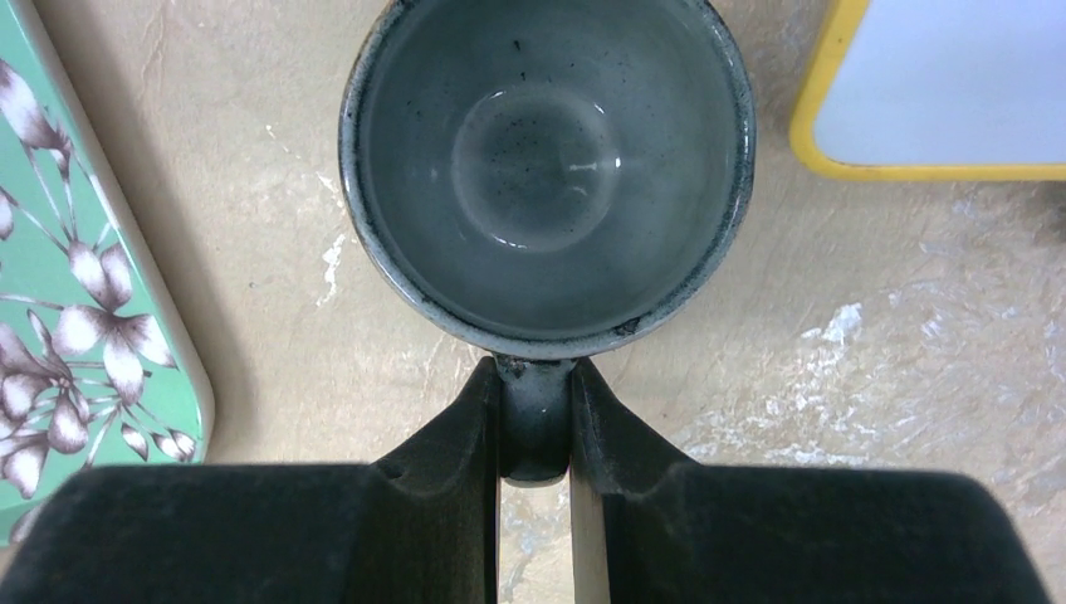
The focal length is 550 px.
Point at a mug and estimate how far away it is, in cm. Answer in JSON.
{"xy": [549, 116], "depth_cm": 12.1}
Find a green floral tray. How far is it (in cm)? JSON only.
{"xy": [104, 390], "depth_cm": 22.9}
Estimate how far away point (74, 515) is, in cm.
3.2
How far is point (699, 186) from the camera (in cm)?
11.2
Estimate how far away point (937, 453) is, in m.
0.199
